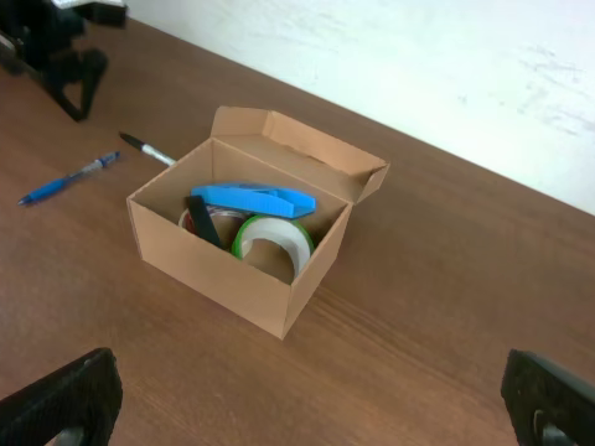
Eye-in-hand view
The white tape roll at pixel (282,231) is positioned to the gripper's left.
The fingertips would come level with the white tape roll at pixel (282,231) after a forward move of 34 centimetres.
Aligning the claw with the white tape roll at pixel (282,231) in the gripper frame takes 4 centimetres to the left and 13 centimetres down.
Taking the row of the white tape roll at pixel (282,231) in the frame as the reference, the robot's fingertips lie below it.
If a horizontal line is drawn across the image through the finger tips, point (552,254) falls above it.
